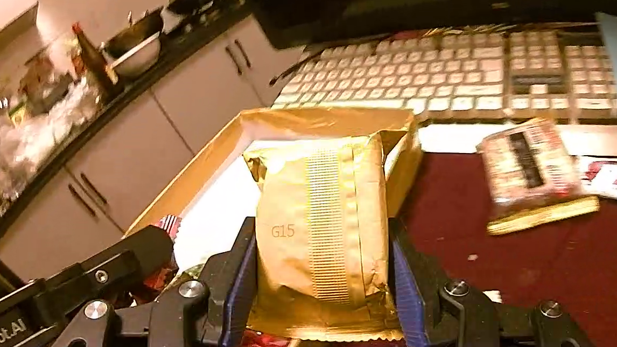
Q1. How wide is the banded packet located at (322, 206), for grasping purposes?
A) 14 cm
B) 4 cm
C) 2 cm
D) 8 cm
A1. B)

